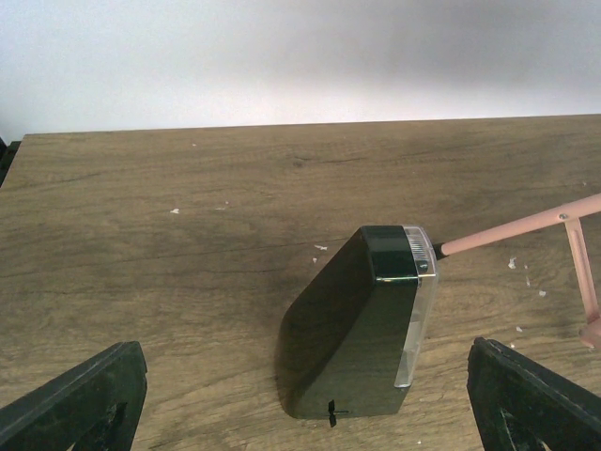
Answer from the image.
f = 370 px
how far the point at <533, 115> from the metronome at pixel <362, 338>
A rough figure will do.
63 centimeters
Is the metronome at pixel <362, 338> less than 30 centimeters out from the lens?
yes
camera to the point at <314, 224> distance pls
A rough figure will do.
46 centimeters
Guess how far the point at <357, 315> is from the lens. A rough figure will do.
20 centimeters
